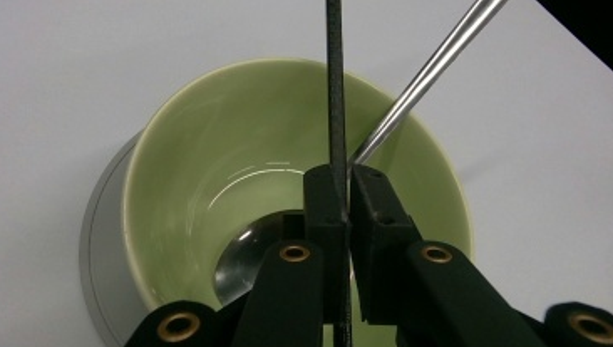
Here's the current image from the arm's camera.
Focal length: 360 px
Q1. Which one is deeper in the image, the black stick at (335, 77) or the silver stick at (441, 52)?
A1. Between the silver stick at (441, 52) and the black stick at (335, 77), the more distant from the lens is the silver stick.

Q2. Is the distance from the camera to the spot at (406, 264) greater than the distance to the green bowl at (206, 163)? True or false?
A2. False.

Q3. Is the spot at (111, 252) at a shallower depth than the spot at (598, 124)? True or false?
A3. True.

Q4. Calculate the distance from the black stick at (335, 77) to the silver stick at (441, 52). [m]
A4. The straight-line distance between the black stick at (335, 77) and the silver stick at (441, 52) is 0.060 m.

Q5. How far does the camera sit from the spot at (597, 134) in m?
A5. In this image, the depth of the spot at (597, 134) is roughly 0.307 m.

